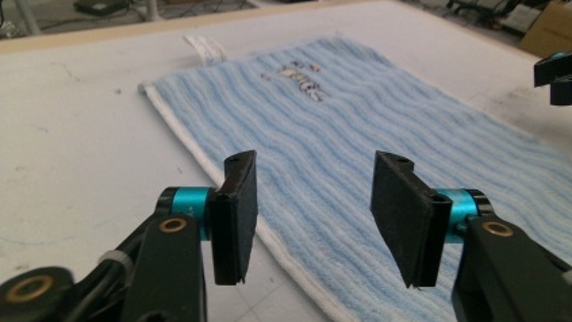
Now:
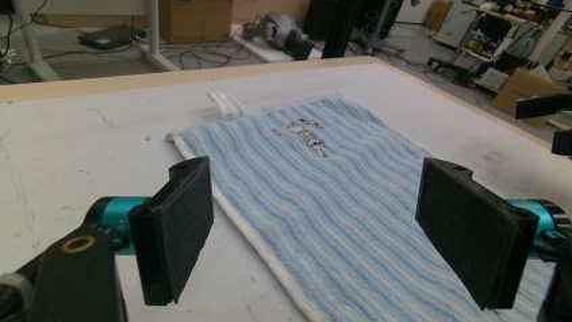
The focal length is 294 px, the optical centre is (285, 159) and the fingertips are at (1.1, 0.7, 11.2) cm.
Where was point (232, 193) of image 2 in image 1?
[210, 144]
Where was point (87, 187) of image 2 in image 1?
[45, 146]
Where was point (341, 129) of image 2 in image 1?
[340, 70]
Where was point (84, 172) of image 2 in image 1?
[43, 130]
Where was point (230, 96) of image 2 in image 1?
[211, 40]
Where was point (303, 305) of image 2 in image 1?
[286, 263]
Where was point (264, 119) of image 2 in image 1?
[251, 64]
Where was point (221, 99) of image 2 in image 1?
[199, 43]
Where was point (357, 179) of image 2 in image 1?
[356, 123]
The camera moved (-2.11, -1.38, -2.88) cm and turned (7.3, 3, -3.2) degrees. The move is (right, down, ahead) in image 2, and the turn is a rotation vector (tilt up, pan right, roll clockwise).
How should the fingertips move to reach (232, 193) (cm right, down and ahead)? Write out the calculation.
In image 1: (210, 144)
Lens distortion: small
Without the rotation = (210, 144) rotated by (-7.3, -3, 3.2) degrees = (193, 177)
Shift in x = 193 - 232 = -39 px
Pixels from centre = 193 - 285 = -92 px
Depth = (focal length * move right - pixels from centre * move ahead) / shift = (294 * (-2.11) - (-92) * (-2.88)) / (-39) = (-620.34 - 264.96) / (-39) = -885.3 / (-39) = 22.7 cm
Right of the camera = (x - centre x) * depth / focal length = (232 - 285) * 22.7 / 294 = -4.1 cm
Down from the camera = (y - centre y) * depth / focal length = (193 - 159) * 22.7 / 294 = 2.6 cm
From the fingertips = (right, down, depth) - fingertips = (-4.1, 2.6, 22.7) - (1.1, 0.7, 11.2) = (-5.2, 1.9, 11.5) cm
Between the fingers? no
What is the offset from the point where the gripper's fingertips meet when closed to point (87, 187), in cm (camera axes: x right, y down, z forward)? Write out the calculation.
In image 1: (45, 146)
Lens distortion: small
Without the rotation = (45, 146) rotated by (-7.3, -3, 3.2) degrees = (18, 169)
Shift in x = 18 - 87 = -69 px
Pixels from centre = 18 - 285 = -267 px
Depth = (focal length * move right - pixels from centre * move ahead) / shift = (294 * (-2.11) - (-267) * (-2.88)) / (-69) = (-620.34 - 768.96) / (-69) = -1389.3 / (-69) = 20.1 cm
Right of the camera: about -13.7 cm
Down from the camera: about 1.9 cm
From the fingertips = (right, down, depth) - fingertips = (-13.7, 1.9, 20.1) - (1.1, 0.7, 11.2) = (-14.8, 1.2, 8.9) cm
Between the fingers? no
